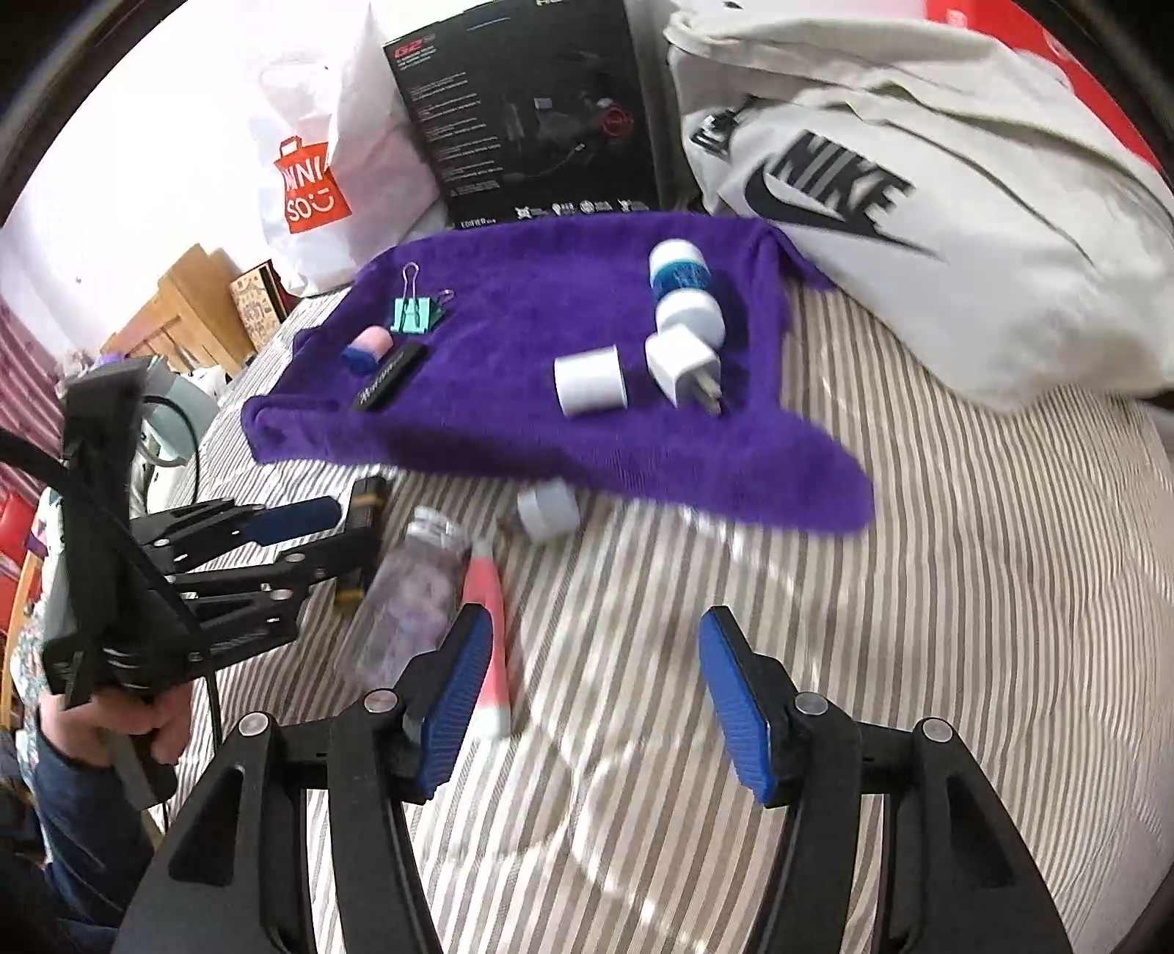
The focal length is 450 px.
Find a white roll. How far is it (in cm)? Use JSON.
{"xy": [588, 382], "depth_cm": 20.7}
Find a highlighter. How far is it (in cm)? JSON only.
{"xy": [491, 720], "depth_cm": 15.2}
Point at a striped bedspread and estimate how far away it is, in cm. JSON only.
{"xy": [919, 630], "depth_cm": 14.4}
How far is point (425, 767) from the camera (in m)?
0.063
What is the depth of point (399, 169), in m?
0.307
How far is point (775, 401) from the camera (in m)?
0.171
